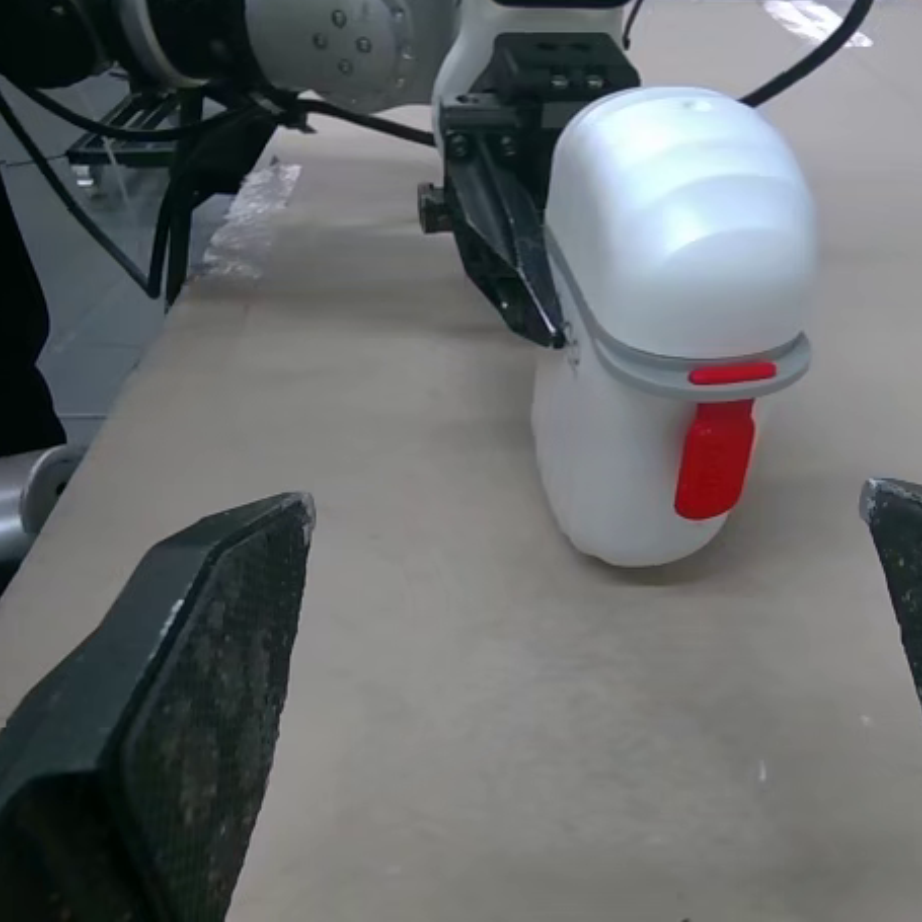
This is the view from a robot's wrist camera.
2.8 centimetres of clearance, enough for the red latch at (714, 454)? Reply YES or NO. YES
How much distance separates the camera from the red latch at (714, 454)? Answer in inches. It's about 6.4 inches away.
